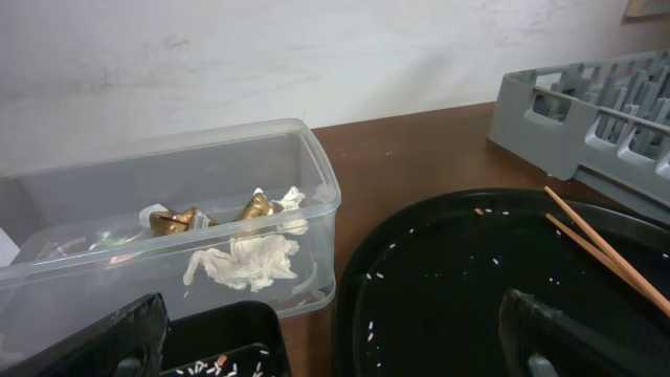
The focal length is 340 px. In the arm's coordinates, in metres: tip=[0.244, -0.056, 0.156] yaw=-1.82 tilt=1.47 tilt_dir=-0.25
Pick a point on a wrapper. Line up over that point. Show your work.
Wrapper: at (172, 219)
Going straight down, the gripper lands: below the image
Error right in the image ≈ -0.174 m
Error up in the image ≈ 0.217 m
Image right, in the arm's axes = (cos(yaw), sin(yaw)) = (cos(-1.82), sin(-1.82)) = (-0.247, -0.969)
Image up, in the arm's axes = (-sin(yaw), cos(yaw)) = (0.969, -0.247)
Move = error right · image right + error up · image up = -0.174 · (-0.247, -0.969) + 0.217 · (0.969, -0.247) = (0.253, 0.115) m
Target = tip + move = (0.244, -0.056) + (0.253, 0.115) = (0.497, 0.059) m
Distance to move = √(0.253² + 0.115²) = 0.278 m
Lined up to begin with (within 0.02 m)? 0.278 ≥ 0.02, so no
